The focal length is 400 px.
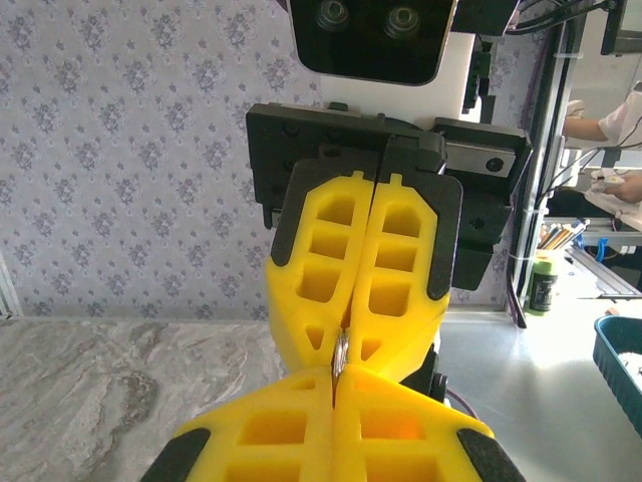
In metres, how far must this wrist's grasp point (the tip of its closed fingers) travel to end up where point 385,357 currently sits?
0.02

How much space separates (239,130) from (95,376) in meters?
0.45

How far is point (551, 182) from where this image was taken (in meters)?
0.64

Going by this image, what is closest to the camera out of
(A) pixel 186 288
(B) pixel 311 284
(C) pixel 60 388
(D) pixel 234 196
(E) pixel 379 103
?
(B) pixel 311 284

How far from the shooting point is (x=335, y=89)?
0.16 metres

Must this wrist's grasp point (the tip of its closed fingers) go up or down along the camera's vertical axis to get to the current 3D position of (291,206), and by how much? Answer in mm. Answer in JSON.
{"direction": "up", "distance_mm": 46}

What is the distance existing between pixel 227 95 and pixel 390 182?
1.970 ft

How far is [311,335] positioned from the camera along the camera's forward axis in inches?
4.08

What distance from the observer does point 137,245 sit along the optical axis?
76.0cm

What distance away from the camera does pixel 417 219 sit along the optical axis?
0.383 ft

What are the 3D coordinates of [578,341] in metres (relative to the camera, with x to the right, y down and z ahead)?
(0.432, 0.171, 0.667)

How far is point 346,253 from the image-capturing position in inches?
4.39

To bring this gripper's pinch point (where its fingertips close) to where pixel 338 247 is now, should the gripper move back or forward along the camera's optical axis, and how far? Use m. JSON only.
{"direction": "forward", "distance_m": 0.023}

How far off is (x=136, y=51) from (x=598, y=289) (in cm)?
99.2

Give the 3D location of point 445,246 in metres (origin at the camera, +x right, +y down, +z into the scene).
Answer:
(0.034, 0.001, 0.112)

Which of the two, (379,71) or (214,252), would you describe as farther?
(214,252)

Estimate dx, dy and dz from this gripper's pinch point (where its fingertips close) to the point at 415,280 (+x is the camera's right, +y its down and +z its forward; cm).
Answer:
(2.3, -2.4, 1.5)

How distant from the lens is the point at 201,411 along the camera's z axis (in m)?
0.53

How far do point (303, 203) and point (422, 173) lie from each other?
3.8 cm

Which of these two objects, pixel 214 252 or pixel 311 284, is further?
pixel 214 252

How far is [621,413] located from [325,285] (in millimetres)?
613

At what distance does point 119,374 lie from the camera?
1.960 feet

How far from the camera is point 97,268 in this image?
783 millimetres

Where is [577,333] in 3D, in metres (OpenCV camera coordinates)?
(0.442, 0.162, 0.685)

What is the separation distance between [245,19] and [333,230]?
0.61 m

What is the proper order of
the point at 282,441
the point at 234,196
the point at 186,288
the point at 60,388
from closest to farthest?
1. the point at 282,441
2. the point at 60,388
3. the point at 234,196
4. the point at 186,288

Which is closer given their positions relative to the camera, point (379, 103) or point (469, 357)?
point (379, 103)
